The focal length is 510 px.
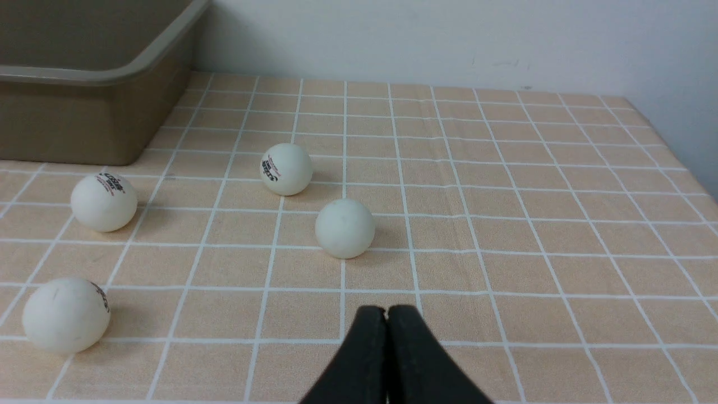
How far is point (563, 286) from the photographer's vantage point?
0.34 m

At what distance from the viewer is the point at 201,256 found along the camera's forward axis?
0.34 metres

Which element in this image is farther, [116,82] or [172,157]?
[172,157]

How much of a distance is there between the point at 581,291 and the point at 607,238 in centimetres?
6.8

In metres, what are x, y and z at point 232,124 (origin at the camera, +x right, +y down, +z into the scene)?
(-0.129, -0.082, 0.479)

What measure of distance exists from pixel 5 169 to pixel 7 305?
0.522 ft

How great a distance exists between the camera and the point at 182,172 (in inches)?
16.25

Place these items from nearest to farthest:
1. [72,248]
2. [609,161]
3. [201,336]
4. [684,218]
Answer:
[201,336], [72,248], [684,218], [609,161]

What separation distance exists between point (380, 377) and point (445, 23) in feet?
1.67

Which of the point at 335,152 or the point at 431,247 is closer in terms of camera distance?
the point at 431,247

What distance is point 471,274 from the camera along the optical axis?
1.119 feet

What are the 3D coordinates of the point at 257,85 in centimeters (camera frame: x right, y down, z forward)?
(-12.1, -13.6, 55.0)

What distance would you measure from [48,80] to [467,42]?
1.290ft

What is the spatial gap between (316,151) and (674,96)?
42.8 cm

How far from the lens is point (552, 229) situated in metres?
0.39

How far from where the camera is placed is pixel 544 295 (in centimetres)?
32.9

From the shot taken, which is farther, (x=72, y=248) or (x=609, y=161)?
(x=609, y=161)

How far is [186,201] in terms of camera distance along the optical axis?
0.38 metres

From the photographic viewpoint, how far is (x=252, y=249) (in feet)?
1.13

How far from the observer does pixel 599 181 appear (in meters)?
0.44

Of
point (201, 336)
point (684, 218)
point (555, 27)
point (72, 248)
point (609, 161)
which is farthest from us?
point (555, 27)

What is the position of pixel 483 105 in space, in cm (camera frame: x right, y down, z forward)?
(12.2, -11.4, 54.8)

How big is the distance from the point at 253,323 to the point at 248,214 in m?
0.10
